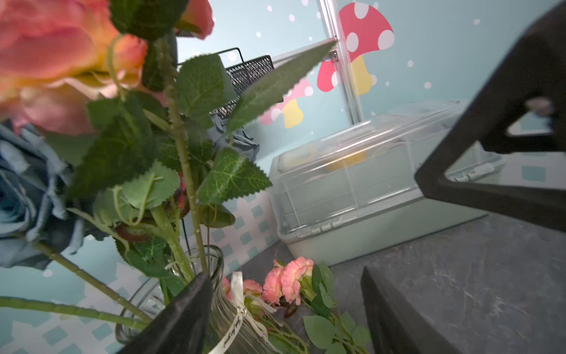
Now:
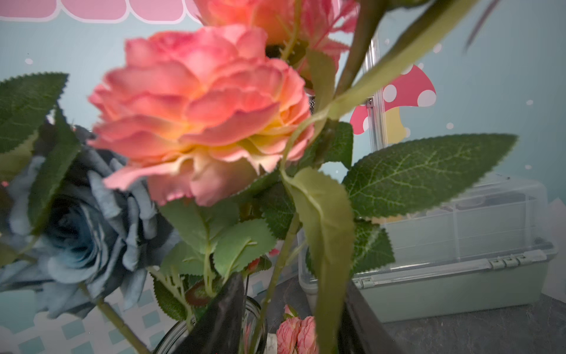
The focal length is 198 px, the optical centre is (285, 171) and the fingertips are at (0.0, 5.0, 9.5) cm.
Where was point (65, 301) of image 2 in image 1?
[15, 254]
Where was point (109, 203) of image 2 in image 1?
[17, 161]
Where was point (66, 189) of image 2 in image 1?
out of view
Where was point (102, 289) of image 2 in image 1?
[38, 235]
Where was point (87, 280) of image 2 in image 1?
[21, 229]
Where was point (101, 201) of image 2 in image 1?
[9, 160]
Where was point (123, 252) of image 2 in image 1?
[52, 205]
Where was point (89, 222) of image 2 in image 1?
[7, 181]
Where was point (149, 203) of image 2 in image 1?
[57, 158]
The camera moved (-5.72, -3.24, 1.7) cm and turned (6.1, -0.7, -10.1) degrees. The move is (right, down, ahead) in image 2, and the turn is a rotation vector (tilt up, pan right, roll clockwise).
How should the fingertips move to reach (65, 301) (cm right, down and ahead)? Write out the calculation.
Same point in image 1: (15, 254)
Lens distortion: small
Corrected for the turn = (15, 254) rotated by (-6.1, 0.7, 10.1) degrees = (-1, 227)
Parallax in y = 227 - 301 = -74 px
Pixels from centre = 227 - 171 = 56 px
Depth = (focal length * move down - pixels from centre * move ahead) / parallax = (198 * (-3.24) - 56 * 1.7) / (-74) = (-641.52 - 95.2) / (-74) = -736.72 / (-74) = 10.0 cm
Right of the camera ≈ -11.1 cm
Down from the camera ≈ 6.1 cm
From the fingertips = (right, down, depth) - fingertips = (-11.1, 6.1, 10.0) - (0.0, 5.0, 9.5) = (-11.1, 1.1, 0.5) cm
Is that point where the fingertips would close? no
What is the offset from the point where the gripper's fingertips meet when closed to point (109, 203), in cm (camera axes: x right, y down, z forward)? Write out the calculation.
Same point in image 1: (17, 161)
Lens distortion: small
Corrected for the turn = (17, 161) rotated by (-6.1, 0.7, 10.1) degrees = (31, 137)
Parallax in x = 31 - 109 = -78 px
Pixels from centre = 31 - 285 = -254 px
Depth = (focal length * move right - pixels from centre * move ahead) / parallax = (198 * (-5.72) - (-254) * 1.7) / (-78) = (-1132.56 - (-431.8)) / (-78) = -700.76 / (-78) = 9.0 cm
Right of the camera = (x - centre x) * depth / focal length = (109 - 285) * 9.0 / 198 = -8.0 cm
Down from the camera = (y - centre y) * depth / focal length = (203 - 171) * 9.0 / 198 = 1.5 cm
From the fingertips = (right, down, depth) - fingertips = (-8.0, 1.5, 9.0) - (0.0, 5.0, 9.5) = (-8.0, -3.5, -0.5) cm
Is that point where the fingertips would close? no
